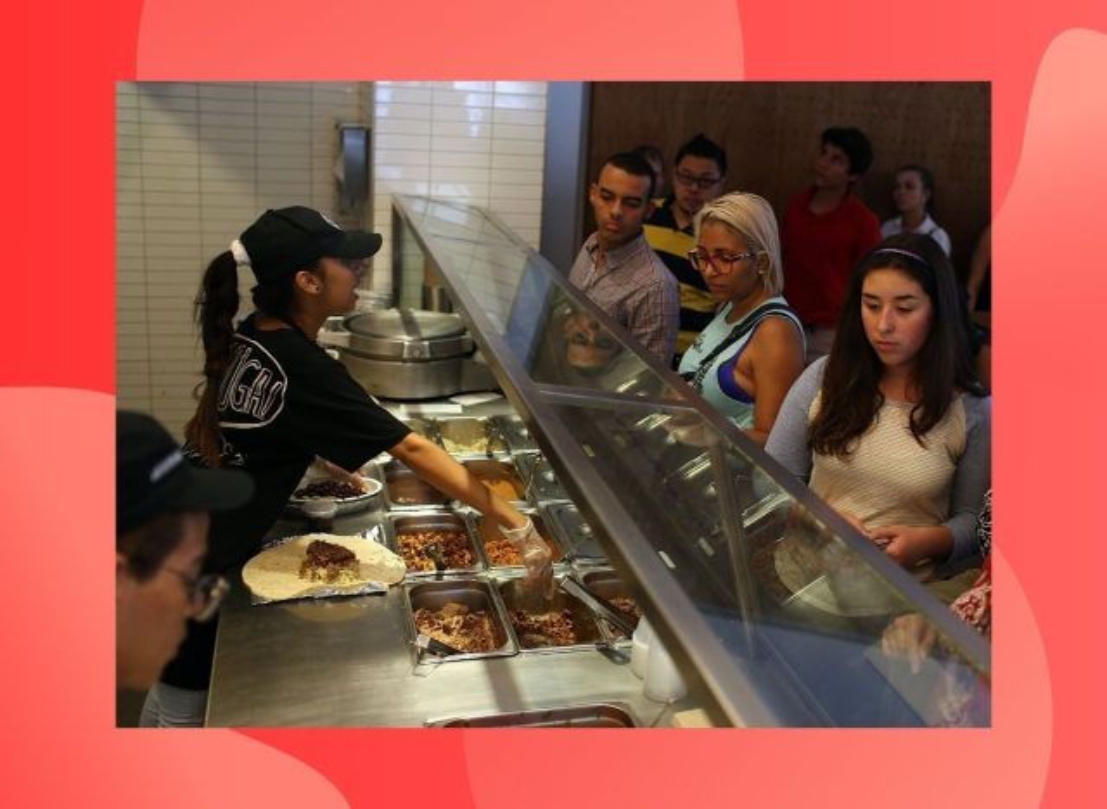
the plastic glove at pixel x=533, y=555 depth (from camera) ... 311.2 cm.
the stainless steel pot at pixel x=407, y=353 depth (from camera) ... 419.5 cm.
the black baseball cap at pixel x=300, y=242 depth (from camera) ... 288.8 cm.
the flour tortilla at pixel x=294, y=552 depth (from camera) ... 322.8 cm.
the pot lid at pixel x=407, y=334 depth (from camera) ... 424.5 cm.
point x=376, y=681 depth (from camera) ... 284.5 cm.
